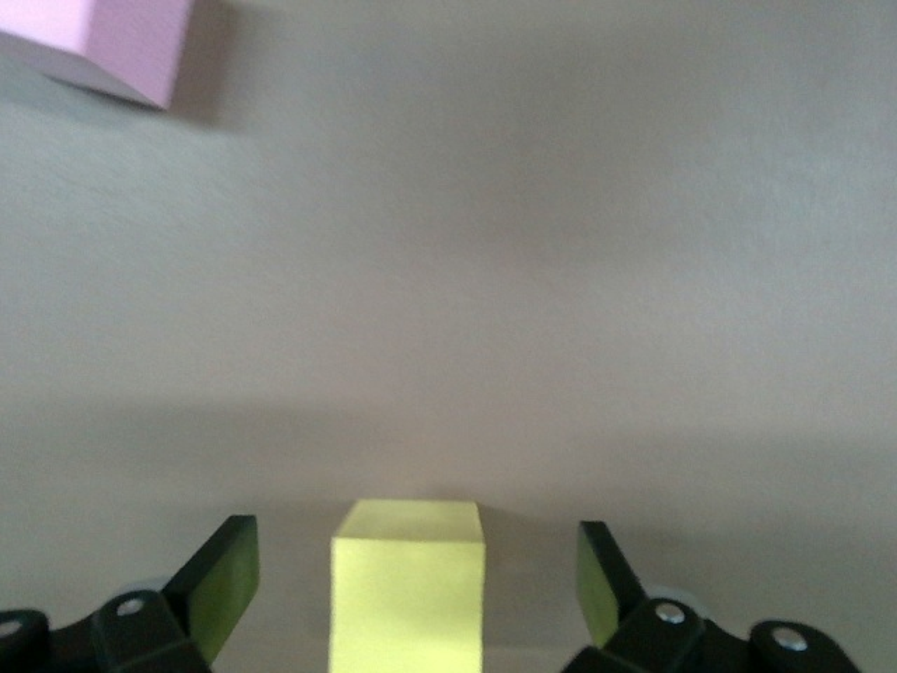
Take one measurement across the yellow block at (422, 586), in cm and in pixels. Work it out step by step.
Actual size ≈ 5.9 cm
Endpoints: (331, 585), (483, 588)
Size in pixels = sqrt((483 - 331)^2 + (588 - 585)^2) = 152 px
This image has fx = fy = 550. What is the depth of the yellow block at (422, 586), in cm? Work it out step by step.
Depth = focal length * actual size / size in pixels = 550 * 5.9 / 152 = 21.3 cm
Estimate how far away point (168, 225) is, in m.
0.261
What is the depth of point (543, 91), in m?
0.254
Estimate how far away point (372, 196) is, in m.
0.259
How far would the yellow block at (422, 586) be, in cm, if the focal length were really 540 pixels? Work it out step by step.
Depth = focal length * actual size / size in pixels = 540 * 5.9 / 152 = 21.0 cm
